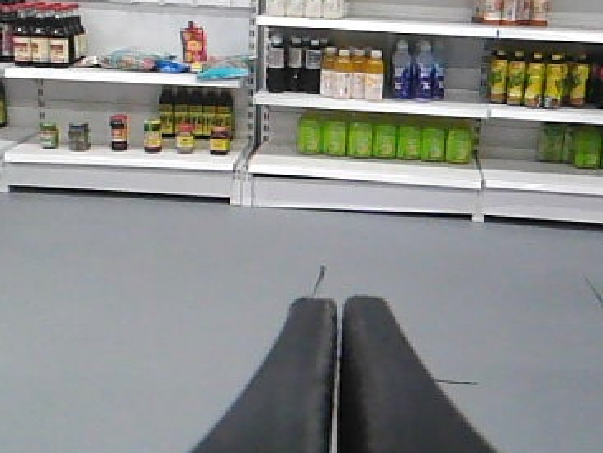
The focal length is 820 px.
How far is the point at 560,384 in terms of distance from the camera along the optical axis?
1.96 meters

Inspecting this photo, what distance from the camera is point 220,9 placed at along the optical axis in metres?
3.28

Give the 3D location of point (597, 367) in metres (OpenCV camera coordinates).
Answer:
(0.732, 0.349, 2.044)

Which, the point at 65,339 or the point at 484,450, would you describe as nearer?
the point at 484,450

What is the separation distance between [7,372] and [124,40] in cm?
179.5

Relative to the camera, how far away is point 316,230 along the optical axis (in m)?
2.89

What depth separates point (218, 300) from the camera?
2353mm

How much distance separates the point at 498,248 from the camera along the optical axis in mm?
2684

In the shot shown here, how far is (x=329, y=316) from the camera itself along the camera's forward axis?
0.11 metres

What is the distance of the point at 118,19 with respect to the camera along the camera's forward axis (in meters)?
3.35

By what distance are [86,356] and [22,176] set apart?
52.99 inches

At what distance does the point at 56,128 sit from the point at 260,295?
1.34 meters

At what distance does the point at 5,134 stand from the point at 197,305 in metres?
1.53

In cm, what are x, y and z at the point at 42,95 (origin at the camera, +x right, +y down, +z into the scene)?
(-108.6, -55.3, 346.1)

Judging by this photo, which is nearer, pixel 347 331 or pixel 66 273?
pixel 347 331

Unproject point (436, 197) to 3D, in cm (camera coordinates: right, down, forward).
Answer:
(48.1, -10.1, 289.9)

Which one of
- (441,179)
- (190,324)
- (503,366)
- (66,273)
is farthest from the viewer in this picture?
(441,179)

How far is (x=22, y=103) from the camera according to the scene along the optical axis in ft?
11.44

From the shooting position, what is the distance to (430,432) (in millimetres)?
84

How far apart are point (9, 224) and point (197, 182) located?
0.67 meters

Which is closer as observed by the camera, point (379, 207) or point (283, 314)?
point (283, 314)

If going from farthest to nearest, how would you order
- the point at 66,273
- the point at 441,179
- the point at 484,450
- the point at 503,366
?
the point at 441,179 > the point at 66,273 > the point at 503,366 > the point at 484,450
